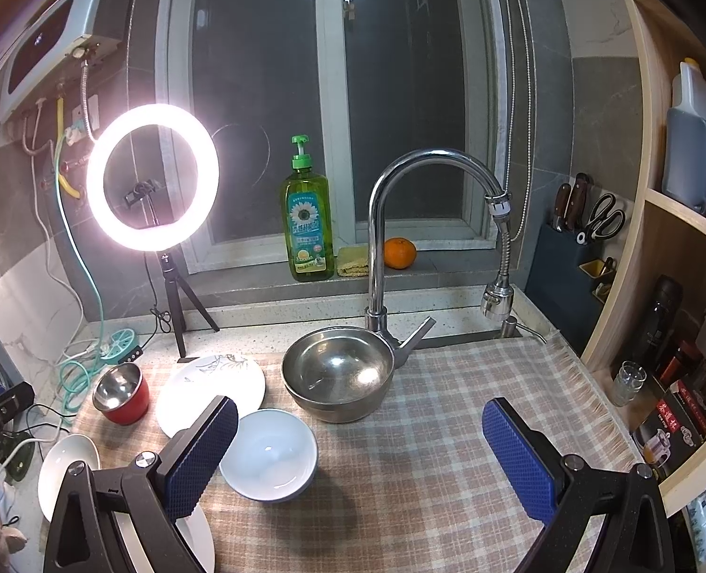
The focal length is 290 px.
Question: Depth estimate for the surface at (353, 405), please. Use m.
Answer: Its depth is about 0.308 metres.

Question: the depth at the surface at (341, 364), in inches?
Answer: 16.0 inches, roughly.

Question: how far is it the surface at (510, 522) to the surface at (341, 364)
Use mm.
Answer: I get 315 millimetres.

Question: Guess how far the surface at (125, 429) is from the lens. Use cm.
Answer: It's about 32.0 centimetres away.

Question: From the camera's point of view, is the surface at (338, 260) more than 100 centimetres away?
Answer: No.

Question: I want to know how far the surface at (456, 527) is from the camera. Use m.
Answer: About 0.218 metres from the camera.

